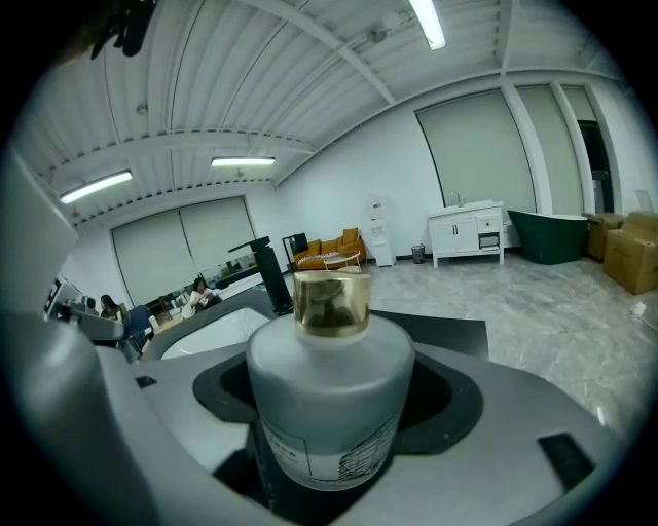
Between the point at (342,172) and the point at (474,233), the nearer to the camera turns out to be the point at (474,233).
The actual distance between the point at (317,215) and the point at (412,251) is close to 2.5 m.
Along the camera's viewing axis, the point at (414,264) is 2.5 m out.
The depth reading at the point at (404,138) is 2.1 m.
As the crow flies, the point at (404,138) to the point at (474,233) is 1.9 m.
